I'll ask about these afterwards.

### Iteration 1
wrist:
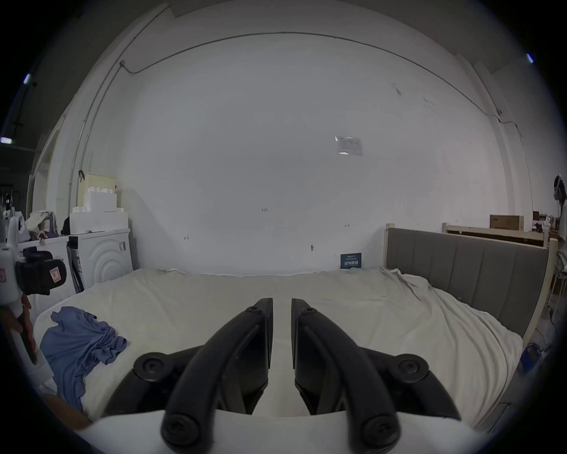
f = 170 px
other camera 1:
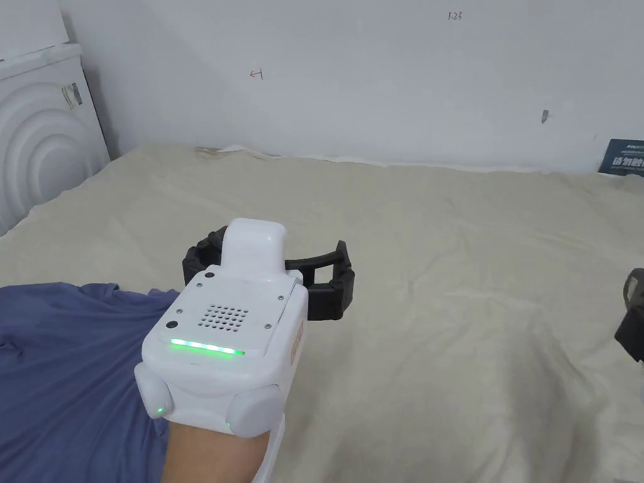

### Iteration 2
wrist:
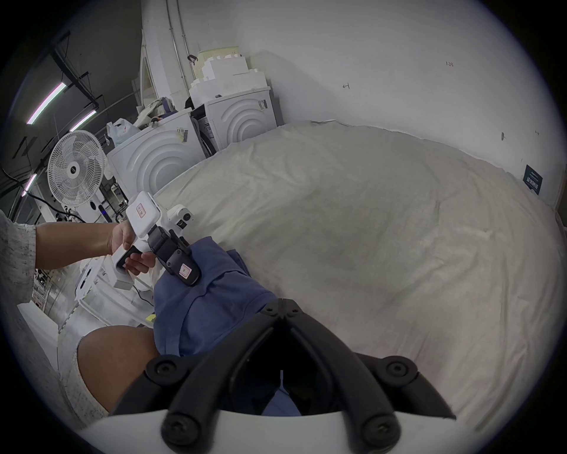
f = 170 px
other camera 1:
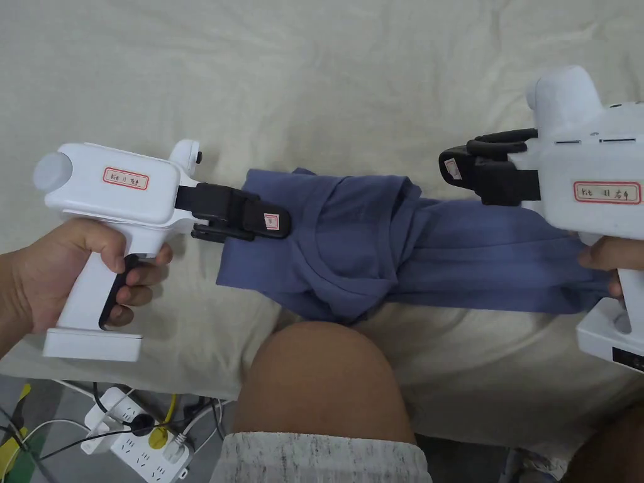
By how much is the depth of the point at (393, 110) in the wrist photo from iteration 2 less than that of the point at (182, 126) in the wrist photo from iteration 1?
19.2 in.

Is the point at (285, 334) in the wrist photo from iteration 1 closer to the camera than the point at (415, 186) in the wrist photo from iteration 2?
No.

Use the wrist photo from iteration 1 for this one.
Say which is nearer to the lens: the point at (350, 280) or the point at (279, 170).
The point at (350, 280).

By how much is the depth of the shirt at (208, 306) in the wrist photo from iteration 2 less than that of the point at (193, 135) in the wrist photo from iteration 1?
38.0 in.

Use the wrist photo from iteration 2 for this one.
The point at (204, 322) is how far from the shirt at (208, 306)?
Approximately 0.9 in.

